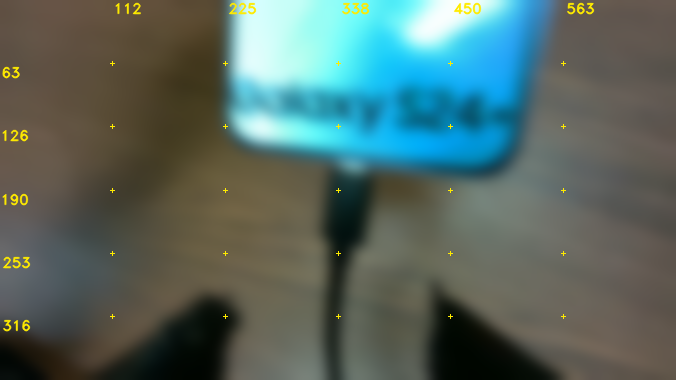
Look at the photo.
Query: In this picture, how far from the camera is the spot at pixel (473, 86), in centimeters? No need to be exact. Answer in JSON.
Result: {"result_cm": 7}
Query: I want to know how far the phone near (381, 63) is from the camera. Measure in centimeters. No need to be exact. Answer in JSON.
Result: {"result_cm": 8}
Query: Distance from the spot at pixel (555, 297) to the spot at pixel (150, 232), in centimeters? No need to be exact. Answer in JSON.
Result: {"result_cm": 32}
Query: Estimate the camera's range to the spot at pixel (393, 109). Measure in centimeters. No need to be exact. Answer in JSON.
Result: {"result_cm": 8}
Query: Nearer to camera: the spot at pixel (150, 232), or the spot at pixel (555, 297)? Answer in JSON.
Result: {"result": "spot at pixel (555, 297)"}
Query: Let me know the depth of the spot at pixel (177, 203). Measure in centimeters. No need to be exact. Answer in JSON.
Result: {"result_cm": 30}
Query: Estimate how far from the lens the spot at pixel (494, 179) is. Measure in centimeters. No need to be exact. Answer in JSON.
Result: {"result_cm": 23}
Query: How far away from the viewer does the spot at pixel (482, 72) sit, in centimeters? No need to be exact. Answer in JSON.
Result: {"result_cm": 7}
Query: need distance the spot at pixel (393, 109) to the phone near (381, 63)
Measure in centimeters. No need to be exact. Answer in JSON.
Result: {"result_cm": 1}
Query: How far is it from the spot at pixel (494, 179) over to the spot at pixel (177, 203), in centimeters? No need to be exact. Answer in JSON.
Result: {"result_cm": 26}
